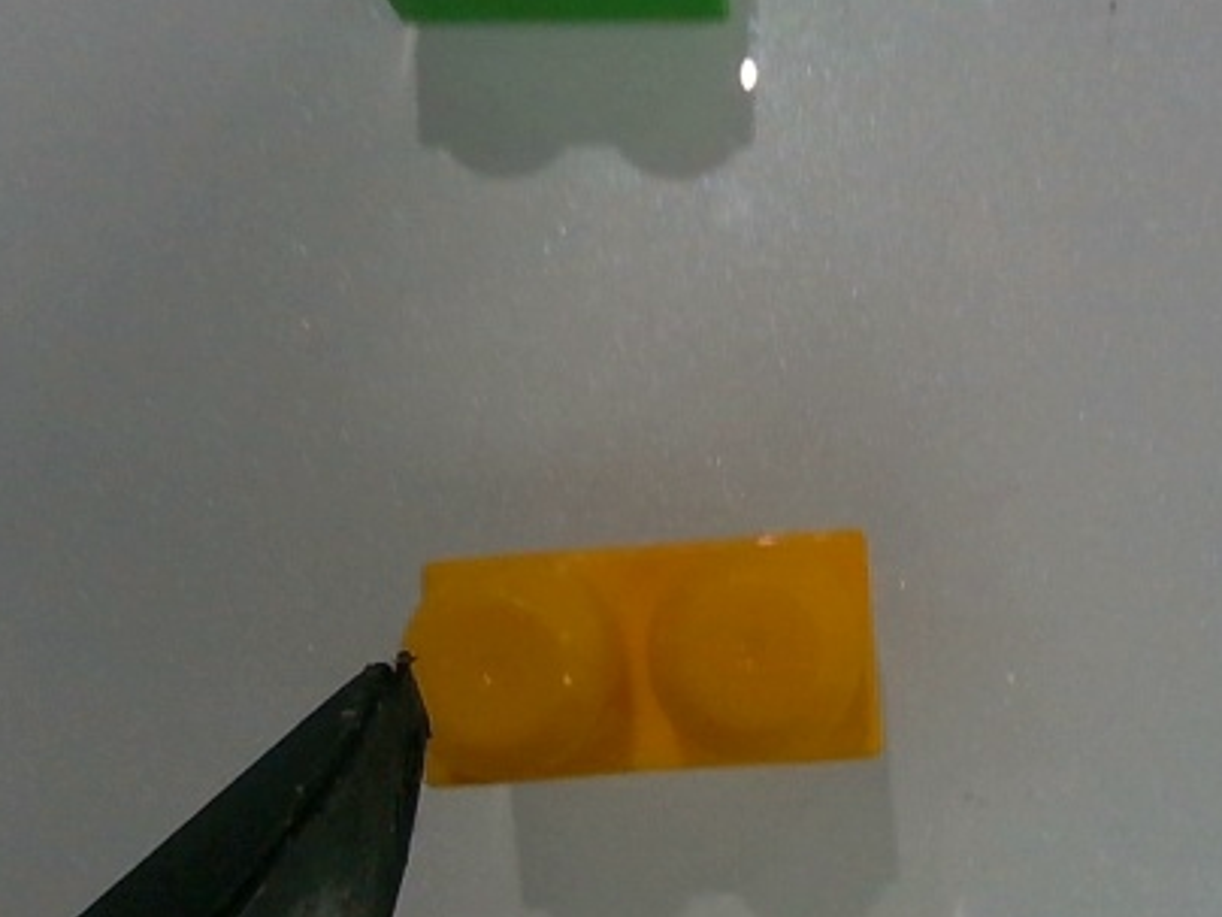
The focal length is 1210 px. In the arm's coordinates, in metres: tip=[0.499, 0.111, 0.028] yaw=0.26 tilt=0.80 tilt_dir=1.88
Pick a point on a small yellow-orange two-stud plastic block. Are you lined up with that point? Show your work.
Small yellow-orange two-stud plastic block: at (651, 661)
Where the gripper would land if it went straight down: (848, 672)
Gap right in the picture ≈ -0.024 m
Gap up in the picture ≈ 0.001 m
Picture right, in the arm's axes = (cos(yaw), sin(yaw)) = (cos(0.26), sin(0.26)) = (0.966, 0.257)
Picture up, in the arm's axes = (-sin(yaw), cos(yaw)) = (-0.257, 0.966)
Move = gap right × picture right + gap up × picture up = -0.024 × (0.966, 0.257) + 0.001 × (-0.257, 0.966) = (-0.023, -0.005) m
New position = tip + move = (0.499, 0.111) + (-0.023, -0.005) = (0.476, 0.106) m
Length of the move = √((-0.023)² + (-0.005)²) = 0.024 m
Lined up (within 0.02 m)? 0.024 ≥ 0.02, so no
